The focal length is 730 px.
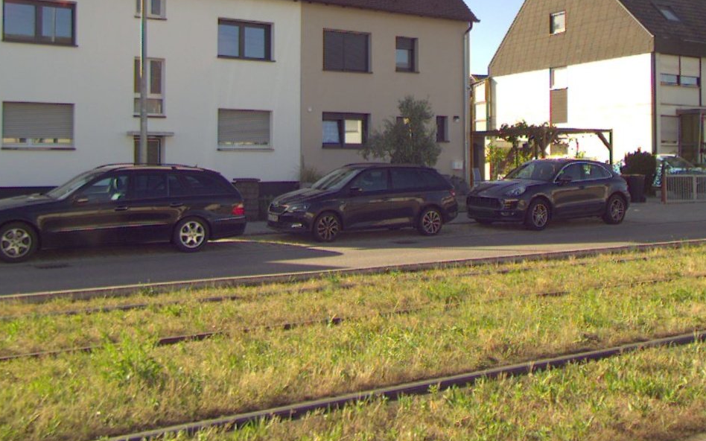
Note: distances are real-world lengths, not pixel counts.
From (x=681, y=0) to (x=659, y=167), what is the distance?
13.1m

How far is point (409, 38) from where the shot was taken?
2677 cm

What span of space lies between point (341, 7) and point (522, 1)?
725 inches

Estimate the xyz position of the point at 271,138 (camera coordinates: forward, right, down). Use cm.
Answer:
(2405, -270, -261)

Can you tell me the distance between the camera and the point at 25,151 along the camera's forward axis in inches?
797

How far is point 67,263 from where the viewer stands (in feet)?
36.1

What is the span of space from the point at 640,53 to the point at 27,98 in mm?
26387

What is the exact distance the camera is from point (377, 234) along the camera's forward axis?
48.8 feet

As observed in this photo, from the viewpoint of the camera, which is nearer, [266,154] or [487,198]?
[487,198]

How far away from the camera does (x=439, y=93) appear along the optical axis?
89.6ft

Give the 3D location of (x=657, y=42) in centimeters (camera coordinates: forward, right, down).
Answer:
(3338, 1401, -785)

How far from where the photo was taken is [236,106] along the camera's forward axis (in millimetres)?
23613

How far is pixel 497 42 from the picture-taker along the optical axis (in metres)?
41.7

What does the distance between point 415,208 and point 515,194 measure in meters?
2.76

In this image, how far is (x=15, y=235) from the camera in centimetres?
1154

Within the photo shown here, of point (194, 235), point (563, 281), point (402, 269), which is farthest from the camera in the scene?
point (194, 235)

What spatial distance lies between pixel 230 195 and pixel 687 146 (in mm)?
27468

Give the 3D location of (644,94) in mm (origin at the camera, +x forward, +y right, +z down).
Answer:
(33464, 13375, -5588)

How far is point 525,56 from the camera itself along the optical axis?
39951 millimetres

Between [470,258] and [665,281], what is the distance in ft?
9.34

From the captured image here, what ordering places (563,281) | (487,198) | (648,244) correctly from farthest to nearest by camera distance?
(487,198) > (648,244) > (563,281)

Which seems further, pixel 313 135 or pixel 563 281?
pixel 313 135

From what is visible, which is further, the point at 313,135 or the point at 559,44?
the point at 559,44
